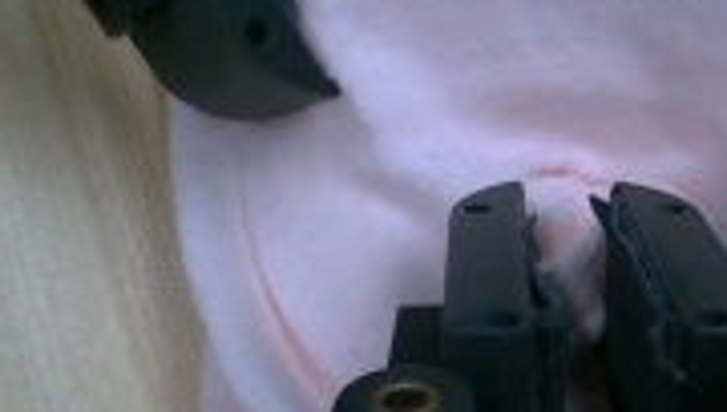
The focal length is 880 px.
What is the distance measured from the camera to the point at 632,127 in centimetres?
9.6

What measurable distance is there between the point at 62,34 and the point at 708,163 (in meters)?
0.10

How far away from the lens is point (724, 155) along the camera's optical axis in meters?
0.09

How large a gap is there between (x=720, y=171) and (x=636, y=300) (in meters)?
0.02

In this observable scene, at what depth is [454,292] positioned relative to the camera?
0.07 m

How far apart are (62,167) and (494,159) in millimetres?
65

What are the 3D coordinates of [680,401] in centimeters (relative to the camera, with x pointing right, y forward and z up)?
(2.5, 6.8, -1.6)

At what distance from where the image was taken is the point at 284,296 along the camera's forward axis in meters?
0.10

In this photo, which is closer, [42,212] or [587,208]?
[587,208]

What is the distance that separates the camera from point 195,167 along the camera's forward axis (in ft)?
0.36

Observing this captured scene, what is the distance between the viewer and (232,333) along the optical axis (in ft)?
0.33

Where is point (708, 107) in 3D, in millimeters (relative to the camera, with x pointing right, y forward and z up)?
(38, 91, 11)

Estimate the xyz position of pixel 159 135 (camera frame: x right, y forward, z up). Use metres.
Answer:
(-0.029, 0.132, 0.010)

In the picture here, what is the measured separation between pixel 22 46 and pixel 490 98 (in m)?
0.08

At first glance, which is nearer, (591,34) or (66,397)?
(591,34)

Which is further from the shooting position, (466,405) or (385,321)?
(385,321)

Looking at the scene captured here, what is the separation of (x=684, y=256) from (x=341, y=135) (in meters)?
0.04

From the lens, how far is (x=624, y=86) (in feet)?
0.31

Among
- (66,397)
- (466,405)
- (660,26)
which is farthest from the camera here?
(66,397)

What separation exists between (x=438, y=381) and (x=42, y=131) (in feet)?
0.29

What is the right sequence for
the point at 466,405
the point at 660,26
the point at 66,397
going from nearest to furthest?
the point at 466,405
the point at 660,26
the point at 66,397

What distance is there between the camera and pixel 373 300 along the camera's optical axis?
96 millimetres

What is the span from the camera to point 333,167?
0.10 metres
